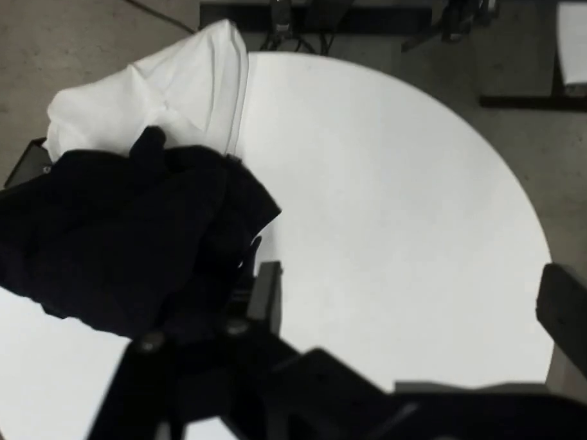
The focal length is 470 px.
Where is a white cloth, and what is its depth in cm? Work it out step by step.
Position in the image: (177, 91)
Edges: (56, 94), (246, 86)
Size in pixels = √((246 − 56)² + (94 − 86)²) = 190 px
Actual size ≈ 25.0 cm
Depth = focal length × actual size / size in pixels = 470 × 25.0 / 190 = 61.8 cm
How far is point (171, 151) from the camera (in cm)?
59.7
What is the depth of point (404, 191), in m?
0.656
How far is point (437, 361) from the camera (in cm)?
71.1
